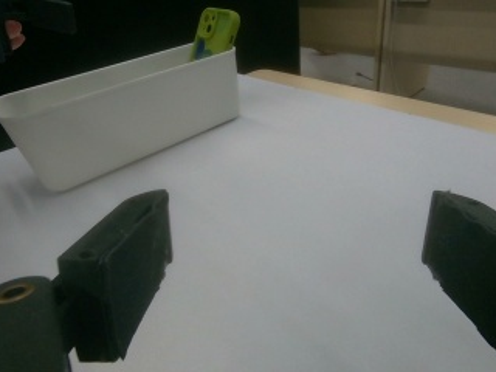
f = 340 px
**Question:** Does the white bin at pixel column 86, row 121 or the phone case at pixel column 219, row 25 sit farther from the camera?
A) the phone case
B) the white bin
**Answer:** A

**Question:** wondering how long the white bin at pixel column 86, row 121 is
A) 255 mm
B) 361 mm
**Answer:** A

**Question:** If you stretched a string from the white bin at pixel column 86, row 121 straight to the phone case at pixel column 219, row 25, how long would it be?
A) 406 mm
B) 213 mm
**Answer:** B

